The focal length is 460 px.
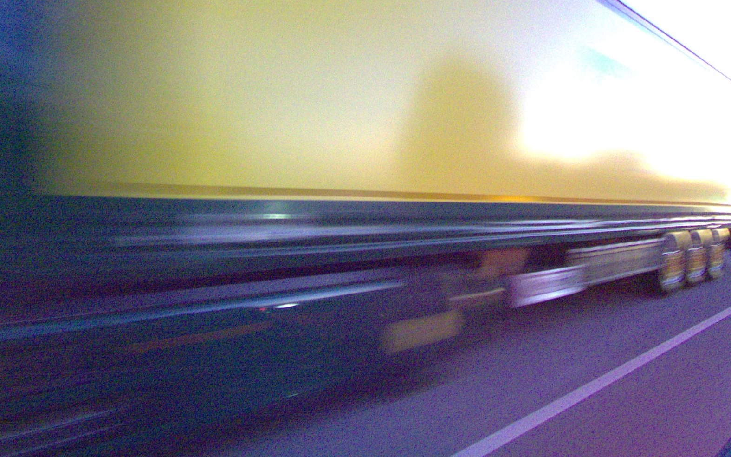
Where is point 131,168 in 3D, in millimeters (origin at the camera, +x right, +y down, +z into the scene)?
(-1123, -281, 2246)

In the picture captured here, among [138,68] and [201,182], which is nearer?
[138,68]

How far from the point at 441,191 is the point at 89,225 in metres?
2.30

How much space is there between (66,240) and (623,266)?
625 centimetres

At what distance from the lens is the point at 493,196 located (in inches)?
159

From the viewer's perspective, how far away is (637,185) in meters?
6.04

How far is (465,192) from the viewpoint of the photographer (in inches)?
149

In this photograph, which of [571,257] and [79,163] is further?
[571,257]

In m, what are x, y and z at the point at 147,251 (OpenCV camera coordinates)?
(-1.07, 0.11, 2.32)

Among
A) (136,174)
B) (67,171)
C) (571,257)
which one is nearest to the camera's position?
(67,171)

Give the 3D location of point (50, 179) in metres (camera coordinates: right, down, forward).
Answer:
(-1.41, -0.22, 2.11)

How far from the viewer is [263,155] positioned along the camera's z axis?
2.66 meters

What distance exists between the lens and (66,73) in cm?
209

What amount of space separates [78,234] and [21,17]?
93 centimetres

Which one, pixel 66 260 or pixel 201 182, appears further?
pixel 201 182

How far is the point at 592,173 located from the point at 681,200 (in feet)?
10.3

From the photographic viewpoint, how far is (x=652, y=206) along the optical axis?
252 inches

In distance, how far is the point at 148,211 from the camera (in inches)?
91.0

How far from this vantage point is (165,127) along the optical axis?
237 cm

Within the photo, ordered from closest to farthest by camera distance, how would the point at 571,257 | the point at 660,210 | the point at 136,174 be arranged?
1. the point at 136,174
2. the point at 571,257
3. the point at 660,210

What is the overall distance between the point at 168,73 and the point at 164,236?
31.3 inches

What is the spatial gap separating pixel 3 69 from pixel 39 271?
84 centimetres

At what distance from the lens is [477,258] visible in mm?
4678
